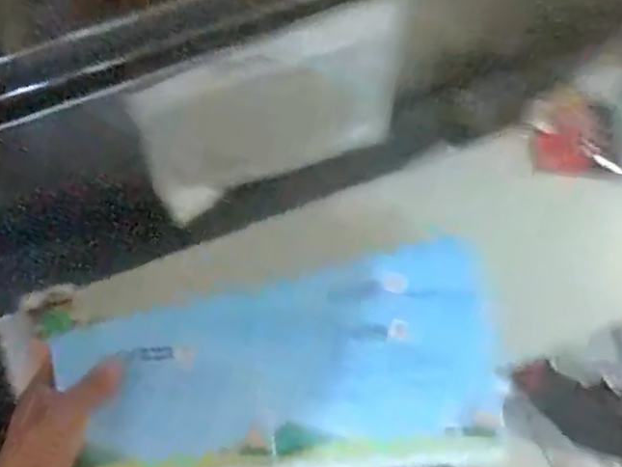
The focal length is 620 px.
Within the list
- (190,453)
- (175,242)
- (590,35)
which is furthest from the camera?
(590,35)

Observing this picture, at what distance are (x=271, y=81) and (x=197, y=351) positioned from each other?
36.7cm

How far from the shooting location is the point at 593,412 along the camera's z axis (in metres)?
1.240

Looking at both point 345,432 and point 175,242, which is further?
point 175,242

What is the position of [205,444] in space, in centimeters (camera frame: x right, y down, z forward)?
(-7.5, 14.9, 42.6)

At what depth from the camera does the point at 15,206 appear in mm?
594

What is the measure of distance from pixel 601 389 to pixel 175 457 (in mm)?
1026

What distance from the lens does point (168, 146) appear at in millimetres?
670

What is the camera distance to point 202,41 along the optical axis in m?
0.631

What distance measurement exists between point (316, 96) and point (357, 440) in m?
0.419

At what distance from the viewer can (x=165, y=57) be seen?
61.9 centimetres

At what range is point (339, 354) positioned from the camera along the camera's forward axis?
1.498 feet

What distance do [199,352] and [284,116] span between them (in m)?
0.372

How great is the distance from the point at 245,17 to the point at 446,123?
1.058 feet

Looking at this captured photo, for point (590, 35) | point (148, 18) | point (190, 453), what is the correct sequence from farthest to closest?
point (590, 35)
point (148, 18)
point (190, 453)

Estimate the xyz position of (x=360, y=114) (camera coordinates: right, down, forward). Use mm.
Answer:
(52, -140, 769)

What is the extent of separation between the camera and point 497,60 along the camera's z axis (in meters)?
0.823

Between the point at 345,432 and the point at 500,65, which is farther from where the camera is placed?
the point at 500,65

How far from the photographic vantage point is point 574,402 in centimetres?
124.6

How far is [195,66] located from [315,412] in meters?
0.379

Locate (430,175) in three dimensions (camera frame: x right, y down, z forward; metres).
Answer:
(0.148, -0.074, 0.855)

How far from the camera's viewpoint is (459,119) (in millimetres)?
843

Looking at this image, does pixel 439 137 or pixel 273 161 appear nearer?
pixel 273 161
